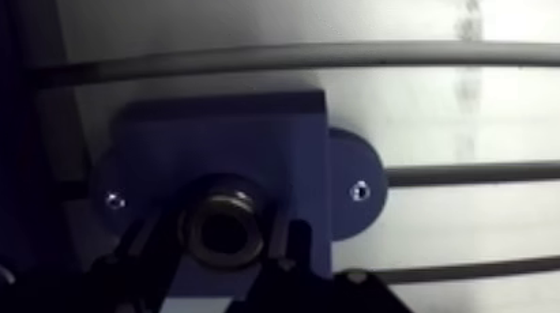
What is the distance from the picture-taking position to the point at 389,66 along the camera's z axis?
18.5 cm

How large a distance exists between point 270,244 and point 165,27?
0.279ft

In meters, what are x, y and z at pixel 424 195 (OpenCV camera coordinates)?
(0.058, 0.016, 0.206)

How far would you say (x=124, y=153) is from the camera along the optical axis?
17.6cm

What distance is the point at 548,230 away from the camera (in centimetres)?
21.0

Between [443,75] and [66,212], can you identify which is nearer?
[443,75]

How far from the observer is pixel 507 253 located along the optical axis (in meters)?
0.22

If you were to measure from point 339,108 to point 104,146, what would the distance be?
0.10 m

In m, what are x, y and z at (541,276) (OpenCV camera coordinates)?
(0.124, 0.057, 0.222)

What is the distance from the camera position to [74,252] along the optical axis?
223 millimetres

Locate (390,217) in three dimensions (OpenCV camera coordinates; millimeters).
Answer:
(45, 25, 211)

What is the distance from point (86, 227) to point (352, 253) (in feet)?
0.39

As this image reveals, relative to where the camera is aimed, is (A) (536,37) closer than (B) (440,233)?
Yes

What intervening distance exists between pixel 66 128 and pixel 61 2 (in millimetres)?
52

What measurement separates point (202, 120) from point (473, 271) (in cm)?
14.2

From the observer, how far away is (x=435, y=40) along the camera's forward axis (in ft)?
0.59

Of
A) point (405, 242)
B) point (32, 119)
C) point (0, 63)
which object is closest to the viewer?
point (0, 63)

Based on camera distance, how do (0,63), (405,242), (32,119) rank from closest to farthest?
1. (0,63)
2. (32,119)
3. (405,242)

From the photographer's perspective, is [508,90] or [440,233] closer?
[508,90]

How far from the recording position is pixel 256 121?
17.0 centimetres

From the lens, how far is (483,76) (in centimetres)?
18.3

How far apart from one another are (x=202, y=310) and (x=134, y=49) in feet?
0.40

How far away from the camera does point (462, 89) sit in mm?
186
